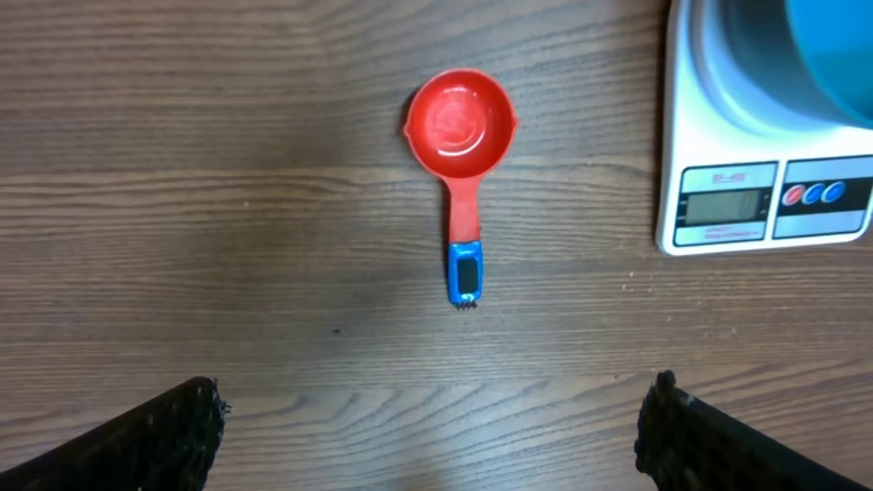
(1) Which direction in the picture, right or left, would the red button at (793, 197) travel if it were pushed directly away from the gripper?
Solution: right
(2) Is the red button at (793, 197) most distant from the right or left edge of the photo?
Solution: left
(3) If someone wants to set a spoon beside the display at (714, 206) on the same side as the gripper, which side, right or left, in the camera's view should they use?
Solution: left
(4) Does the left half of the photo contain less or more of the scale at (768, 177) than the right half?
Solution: less
